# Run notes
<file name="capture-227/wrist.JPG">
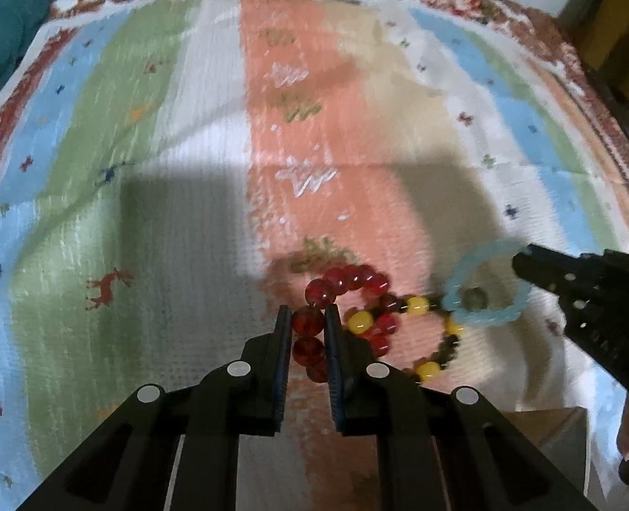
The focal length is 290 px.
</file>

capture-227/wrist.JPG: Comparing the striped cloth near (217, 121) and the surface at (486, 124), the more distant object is the surface at (486, 124).
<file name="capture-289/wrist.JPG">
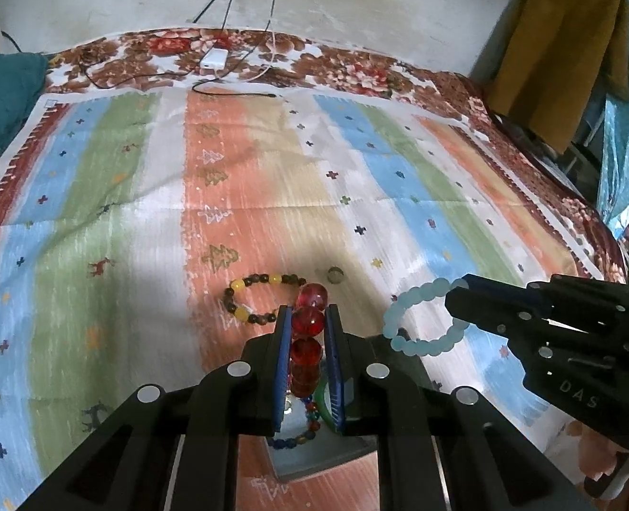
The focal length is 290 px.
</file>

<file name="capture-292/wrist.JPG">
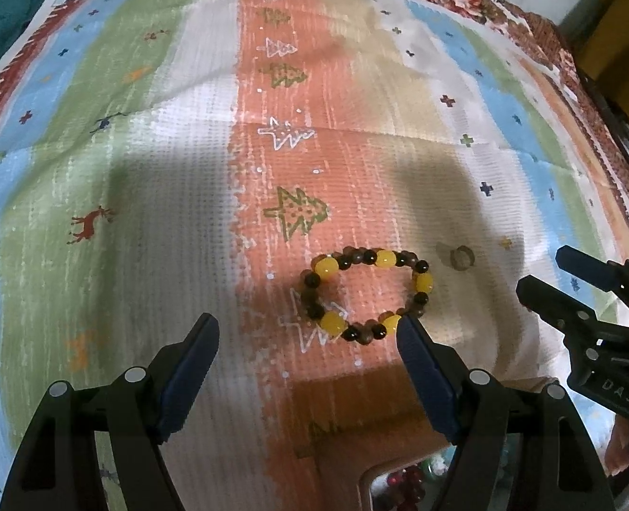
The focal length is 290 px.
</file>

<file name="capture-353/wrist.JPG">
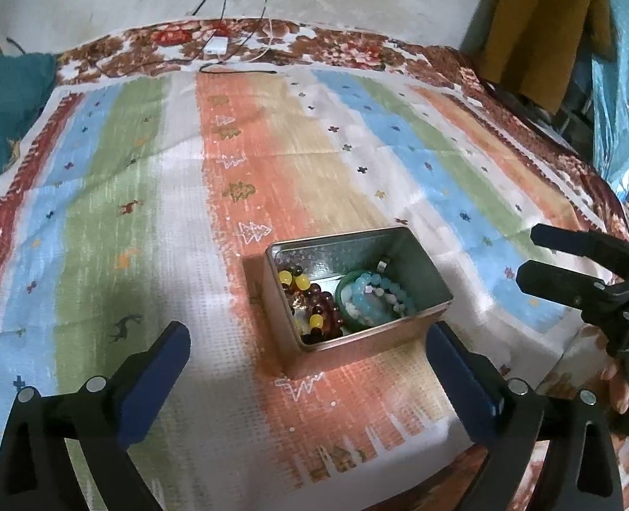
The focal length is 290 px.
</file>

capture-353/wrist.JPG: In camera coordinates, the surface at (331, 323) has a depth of 10 inches.
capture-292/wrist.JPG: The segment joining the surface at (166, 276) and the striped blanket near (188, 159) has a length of 3 inches.
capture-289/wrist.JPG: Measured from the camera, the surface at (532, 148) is 37 inches away.
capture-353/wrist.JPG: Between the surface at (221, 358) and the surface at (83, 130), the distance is 19 inches.
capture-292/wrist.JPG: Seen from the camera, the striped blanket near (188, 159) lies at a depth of 7 inches.
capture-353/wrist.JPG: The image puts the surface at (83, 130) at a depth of 15 inches.
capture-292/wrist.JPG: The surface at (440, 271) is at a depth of 8 inches.
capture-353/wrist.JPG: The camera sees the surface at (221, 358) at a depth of 9 inches.
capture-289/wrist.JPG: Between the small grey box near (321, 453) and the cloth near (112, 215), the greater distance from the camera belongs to the cloth.
